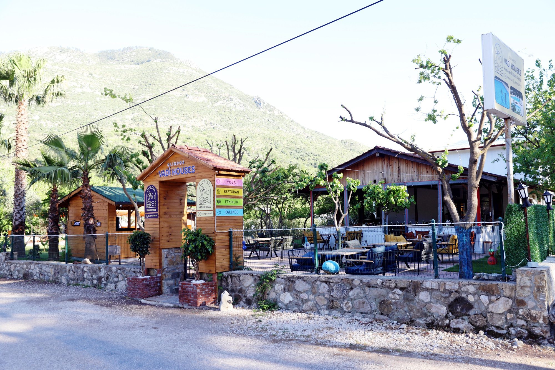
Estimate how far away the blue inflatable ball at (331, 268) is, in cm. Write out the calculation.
Endpoints: (321, 267), (339, 267)
True size ≈ 35.6 cm
Size in pixels = 339 − 321 = 18 px
Focal length ≈ 410 px
Distance from the camera = focal length × true size ÷ size in pixels = 410 × 35.6 ÷ 18 = 810.9 cm
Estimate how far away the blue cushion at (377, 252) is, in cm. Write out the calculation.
Endpoints: (367, 252), (384, 252)
True size ≈ 33.5 cm
Size in pixels = 384 − 367 = 17 px
Distance from the camera = focal length × true size ÷ size in pixels = 410 × 33.5 ÷ 17 = 807.9 cm
